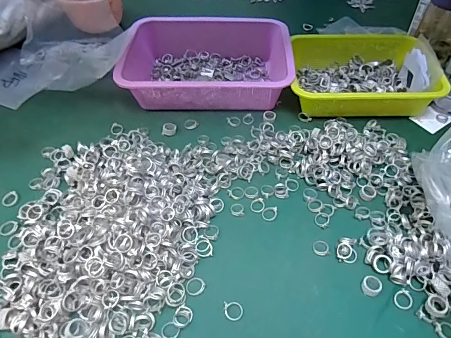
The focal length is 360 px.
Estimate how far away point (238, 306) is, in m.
0.416
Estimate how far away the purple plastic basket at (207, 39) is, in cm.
69.4
